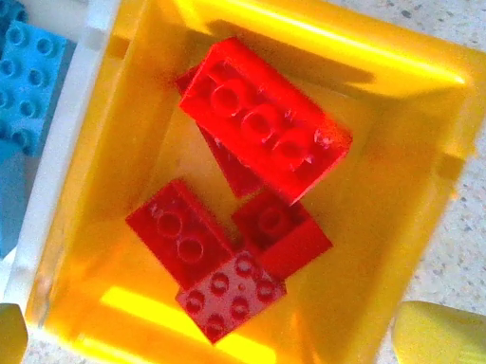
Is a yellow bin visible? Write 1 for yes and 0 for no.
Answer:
1
